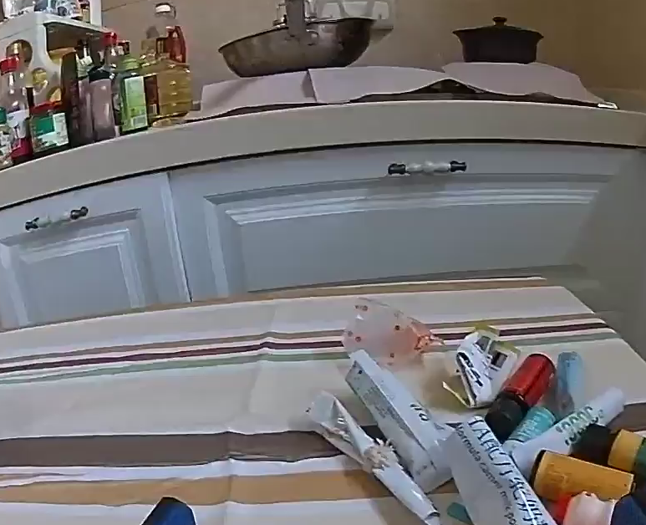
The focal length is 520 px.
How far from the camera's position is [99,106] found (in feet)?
2.634

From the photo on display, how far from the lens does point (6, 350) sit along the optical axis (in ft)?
1.561

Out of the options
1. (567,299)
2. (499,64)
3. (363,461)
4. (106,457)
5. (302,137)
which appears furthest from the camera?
(499,64)

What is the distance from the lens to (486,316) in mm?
429

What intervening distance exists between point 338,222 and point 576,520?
639mm

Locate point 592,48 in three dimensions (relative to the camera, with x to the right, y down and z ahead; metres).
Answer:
(0.643, -0.578, 1.094)

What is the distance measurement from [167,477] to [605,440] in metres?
0.246

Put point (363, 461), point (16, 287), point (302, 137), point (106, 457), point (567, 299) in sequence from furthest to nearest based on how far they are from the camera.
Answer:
point (16, 287), point (302, 137), point (567, 299), point (106, 457), point (363, 461)

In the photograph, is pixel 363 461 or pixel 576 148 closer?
pixel 363 461

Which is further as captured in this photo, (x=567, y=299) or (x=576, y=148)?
(x=576, y=148)

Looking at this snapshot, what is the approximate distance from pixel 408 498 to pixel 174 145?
2.108ft

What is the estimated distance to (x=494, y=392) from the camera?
0.297 metres

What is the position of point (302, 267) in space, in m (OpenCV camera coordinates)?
(-0.033, 0.007, 0.812)

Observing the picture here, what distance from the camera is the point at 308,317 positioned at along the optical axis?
0.460m

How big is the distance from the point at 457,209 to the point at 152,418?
1.947 ft

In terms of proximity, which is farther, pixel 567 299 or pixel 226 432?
pixel 567 299

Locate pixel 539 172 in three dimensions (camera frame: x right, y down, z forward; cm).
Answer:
(33.9, -15.5, 76.4)

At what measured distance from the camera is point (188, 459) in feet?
0.923

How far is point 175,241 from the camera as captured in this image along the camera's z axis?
30.92 inches

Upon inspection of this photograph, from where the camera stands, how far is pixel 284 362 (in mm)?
384

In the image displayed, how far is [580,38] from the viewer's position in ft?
3.746

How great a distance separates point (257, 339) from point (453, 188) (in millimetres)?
467

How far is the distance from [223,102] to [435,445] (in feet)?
2.467
